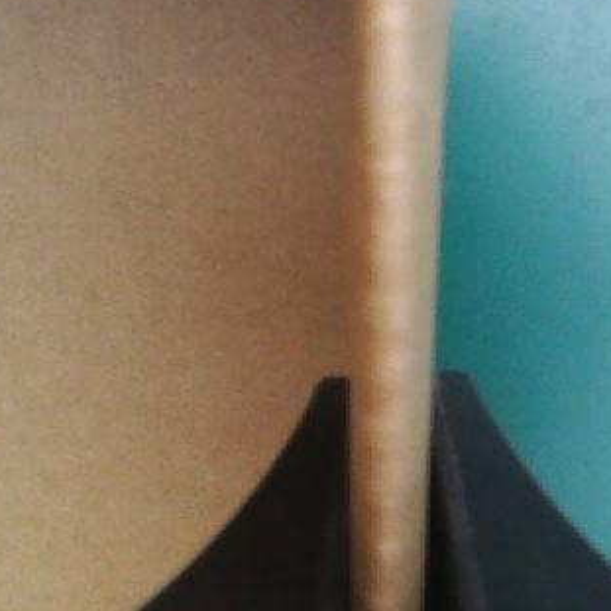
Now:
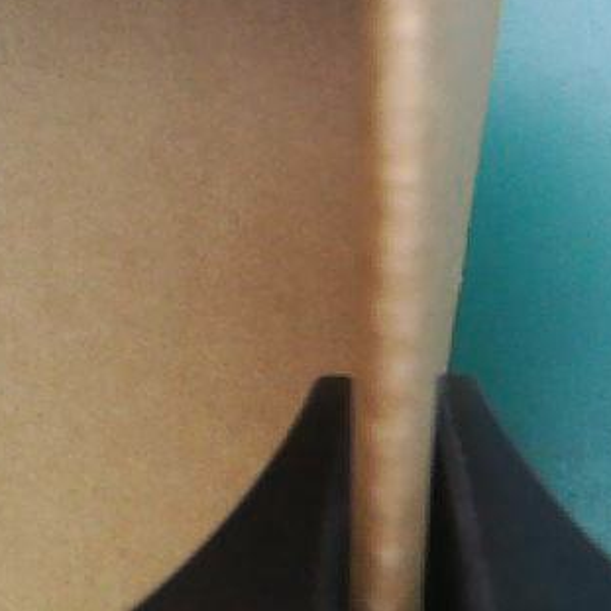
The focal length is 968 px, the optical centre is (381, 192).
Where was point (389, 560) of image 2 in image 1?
moved
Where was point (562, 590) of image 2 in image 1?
on the gripper
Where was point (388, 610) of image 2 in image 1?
moved
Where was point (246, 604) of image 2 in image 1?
on the gripper
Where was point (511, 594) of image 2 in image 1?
on the gripper
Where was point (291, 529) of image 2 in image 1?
on the gripper
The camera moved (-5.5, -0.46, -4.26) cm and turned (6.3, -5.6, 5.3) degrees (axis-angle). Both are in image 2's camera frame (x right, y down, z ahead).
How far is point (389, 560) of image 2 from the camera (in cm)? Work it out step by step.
Same point in image 1: it moved, so can't triangulate
Depth by eye: about 10.0 cm
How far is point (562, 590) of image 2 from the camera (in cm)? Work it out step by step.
Same point in image 1: it moves with the camera, so can't triangulate
Depth by eye: about 7.5 cm
